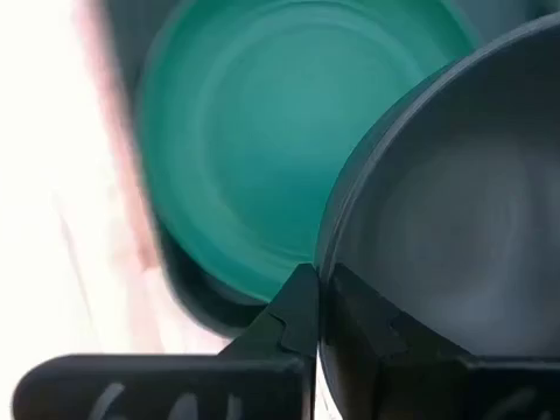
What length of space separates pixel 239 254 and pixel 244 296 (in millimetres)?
32

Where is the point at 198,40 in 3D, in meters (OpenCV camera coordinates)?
(-0.058, -0.122, 0.273)

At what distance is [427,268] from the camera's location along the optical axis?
145 millimetres

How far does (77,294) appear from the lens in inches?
11.13

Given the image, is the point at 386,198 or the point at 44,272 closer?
the point at 386,198

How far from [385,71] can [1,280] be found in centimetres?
33.3

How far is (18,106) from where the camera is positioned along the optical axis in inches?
11.13

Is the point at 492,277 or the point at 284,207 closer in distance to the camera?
the point at 492,277

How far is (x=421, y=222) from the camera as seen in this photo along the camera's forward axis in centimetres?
14.3

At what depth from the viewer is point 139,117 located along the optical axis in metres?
0.264

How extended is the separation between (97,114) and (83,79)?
0.094 feet

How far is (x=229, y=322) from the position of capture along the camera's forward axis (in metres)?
0.289

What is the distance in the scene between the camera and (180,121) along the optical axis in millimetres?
280

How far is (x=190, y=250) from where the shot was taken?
279 mm

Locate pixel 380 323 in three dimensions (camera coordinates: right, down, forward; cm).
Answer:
(1.9, 2.1, 7.0)

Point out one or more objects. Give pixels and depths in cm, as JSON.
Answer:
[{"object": "dark bowl", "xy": [492, 200], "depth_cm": 14.5}]

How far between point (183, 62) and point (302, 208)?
0.138 m
